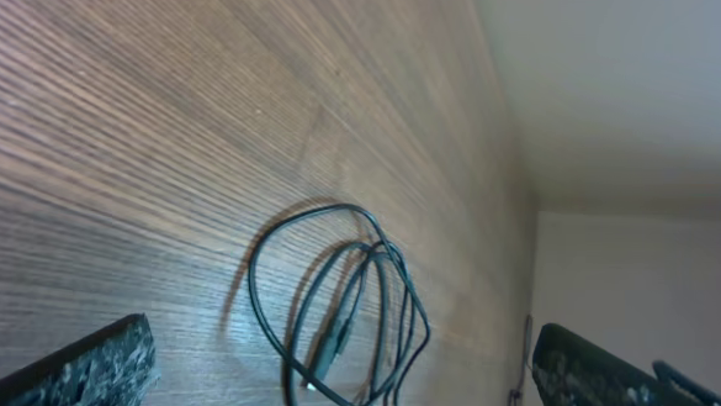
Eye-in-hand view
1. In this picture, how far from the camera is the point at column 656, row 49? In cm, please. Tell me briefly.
Estimated at 50.2 centimetres.
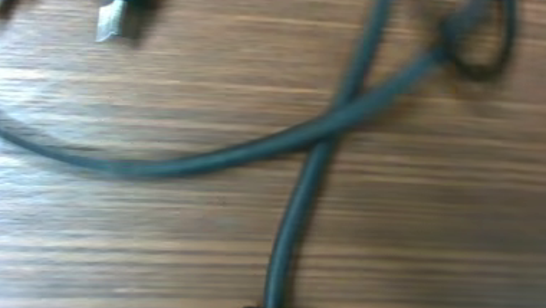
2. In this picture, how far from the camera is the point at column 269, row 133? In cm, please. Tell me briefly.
Estimated at 10.0 centimetres.
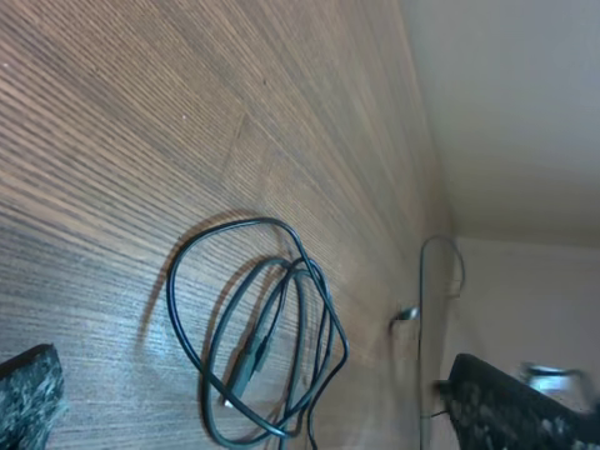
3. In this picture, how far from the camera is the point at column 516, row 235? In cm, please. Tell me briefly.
Estimated at 99.0 centimetres.
